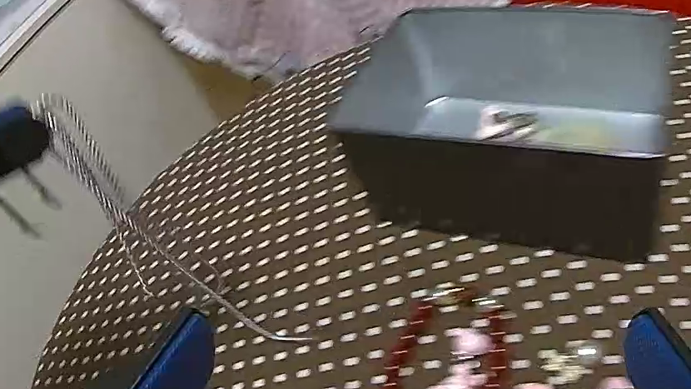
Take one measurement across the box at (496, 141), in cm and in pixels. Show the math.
Real span ≈ 11.5 cm
Edge pixels: (483, 238), (515, 7)
Apparent span = sqrt((515 - 483)^2 + (238 - 7)^2) = 233 px
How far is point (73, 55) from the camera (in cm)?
79.2
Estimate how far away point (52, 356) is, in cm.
26.1
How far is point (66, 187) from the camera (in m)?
0.787
